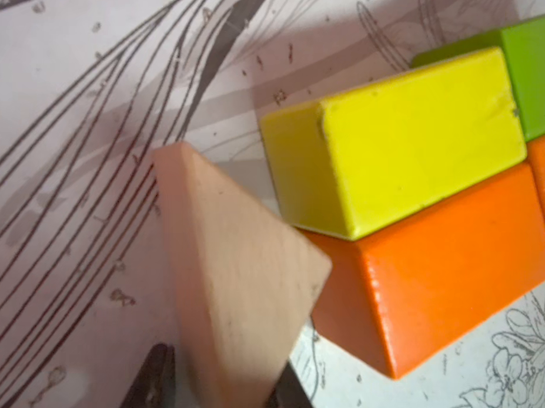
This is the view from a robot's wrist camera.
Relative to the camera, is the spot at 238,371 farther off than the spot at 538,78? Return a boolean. false
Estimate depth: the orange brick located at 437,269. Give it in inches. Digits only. 4.0
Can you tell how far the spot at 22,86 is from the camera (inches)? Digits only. 3.2
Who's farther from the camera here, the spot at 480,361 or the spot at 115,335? spot at 480,361
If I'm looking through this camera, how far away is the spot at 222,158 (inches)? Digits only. 4.2
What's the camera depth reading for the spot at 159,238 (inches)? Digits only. 3.9
